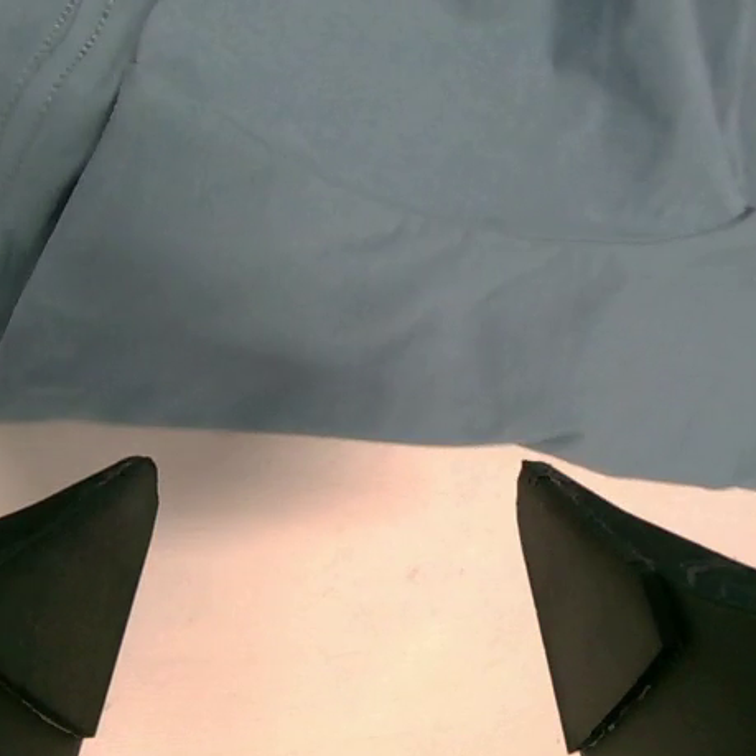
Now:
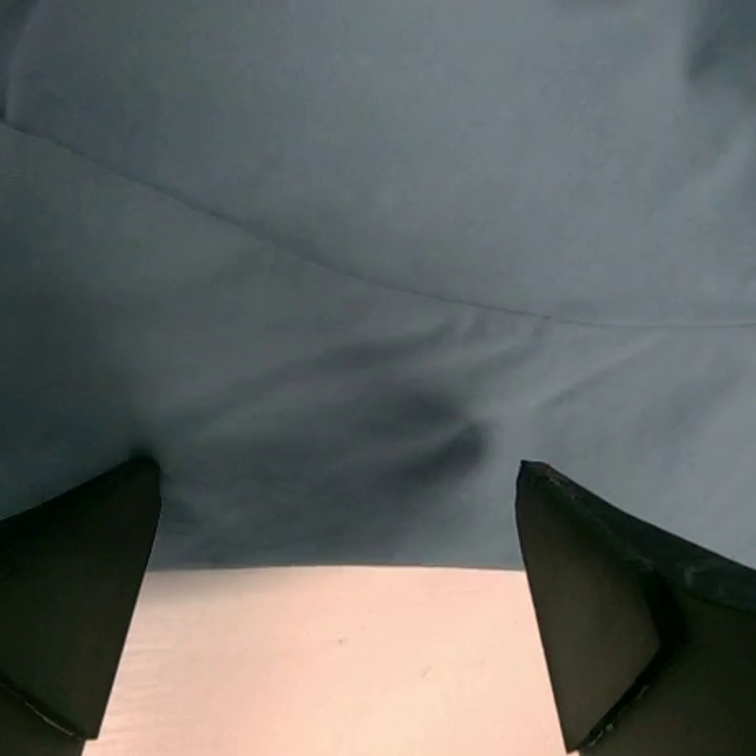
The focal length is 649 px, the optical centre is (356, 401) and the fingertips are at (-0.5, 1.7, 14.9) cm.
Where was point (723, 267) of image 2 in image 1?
[600, 198]
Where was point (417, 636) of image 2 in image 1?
[399, 534]
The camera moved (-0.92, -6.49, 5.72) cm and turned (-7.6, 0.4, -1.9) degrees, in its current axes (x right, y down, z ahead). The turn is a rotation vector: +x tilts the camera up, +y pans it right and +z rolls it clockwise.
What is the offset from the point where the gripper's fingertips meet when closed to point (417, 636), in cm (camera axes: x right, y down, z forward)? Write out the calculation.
In image 1: (399, 534)
Lens distortion: small
With the camera's turn undone = (399, 534) rotated by (7.6, -0.4, 1.9) degrees = (391, 447)
Shift in y = 447 − 636 = -189 px
Pixels from centre = 447 − 401 = 46 px
Depth = (focal length × move down − pixels from centre × move ahead) / shift = (649 × (-6.49) − 46 × 5.72) / (-189) = (-4212.01 − 263.12) / (-189) = -4475.13 / (-189) = 23.7 cm
Right of the camera = (x − centre x) × depth / focal length = (417 − 356) × 23.7 / 649 = 2.2 cm
Down from the camera = (y − centre y) × depth / focal length = (636 − 401) × 23.7 / 649 = 8.6 cm
Offset = (right, down, depth) − fingertips = (2.2, 8.6, 23.7) − (-0.5, 1.7, 14.9) = (2.7, 6.9, 8.8) cm
Would closing now pinch that exact spot? no
